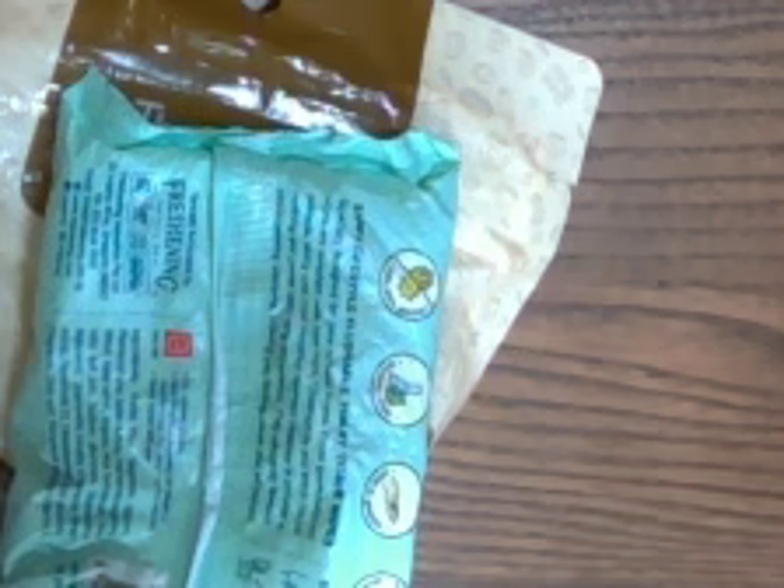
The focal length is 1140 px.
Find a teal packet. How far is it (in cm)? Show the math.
Pixel: (239, 278)
Edge pixels: (13, 426), (424, 474)
Size in pixels = √((424 − 13)² + (474 − 426)²) = 414 px
Physical size ≈ 7.3 cm
Distance = focal length × physical size / size in pixels = 1140 × 7.3 / 414 = 20.1 cm
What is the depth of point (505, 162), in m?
0.242
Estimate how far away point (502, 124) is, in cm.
24.1
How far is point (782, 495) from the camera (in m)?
0.274
